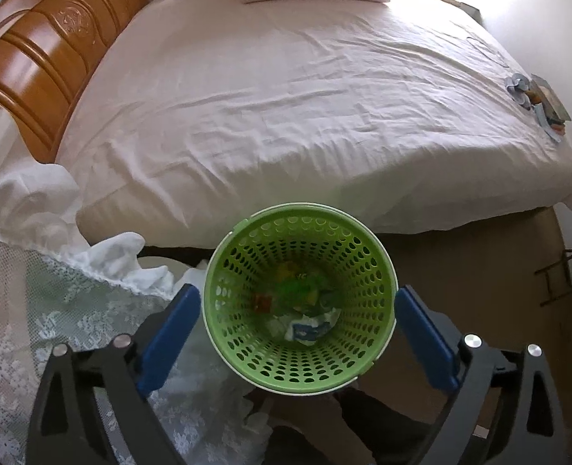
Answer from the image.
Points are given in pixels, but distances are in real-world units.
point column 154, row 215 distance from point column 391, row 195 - 44.9 cm
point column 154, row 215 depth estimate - 42.0 cm
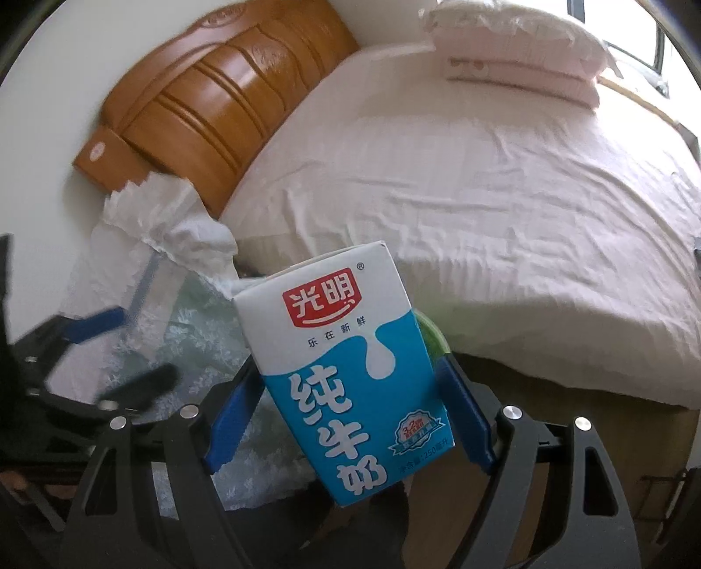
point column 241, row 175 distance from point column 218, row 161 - 11.1 cm
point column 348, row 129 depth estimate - 75.9 cm
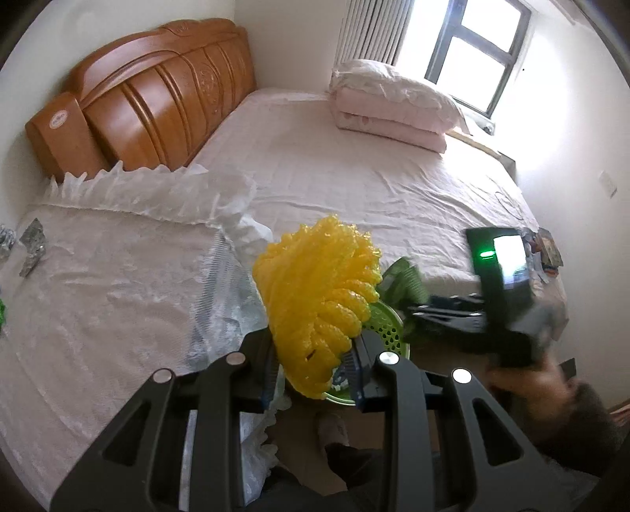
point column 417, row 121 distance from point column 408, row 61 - 133.0 cm
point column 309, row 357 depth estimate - 8.4 cm
